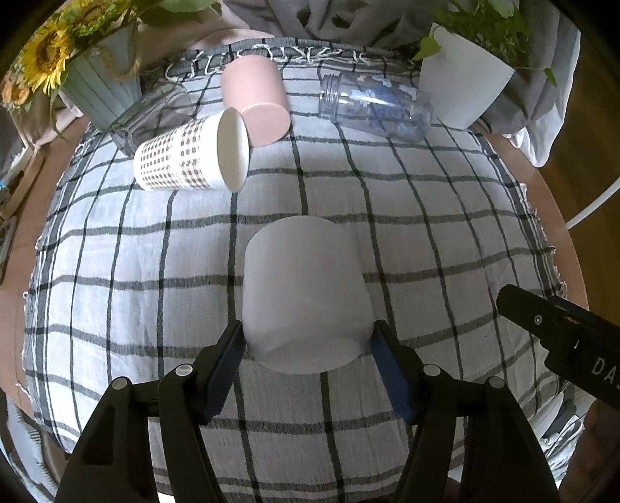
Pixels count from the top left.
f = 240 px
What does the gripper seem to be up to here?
It seems to be picking up or placing a white cup on the table.
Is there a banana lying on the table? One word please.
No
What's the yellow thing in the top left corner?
It's a sunflower.
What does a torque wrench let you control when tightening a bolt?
The torque applied
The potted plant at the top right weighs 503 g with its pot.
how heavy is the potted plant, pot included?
It weighs 503 g with its pot.
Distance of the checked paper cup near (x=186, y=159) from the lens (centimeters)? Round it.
15 centimeters
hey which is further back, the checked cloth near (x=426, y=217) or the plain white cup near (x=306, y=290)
the checked cloth
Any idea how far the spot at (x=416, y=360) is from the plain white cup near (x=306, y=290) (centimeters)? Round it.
5 centimeters
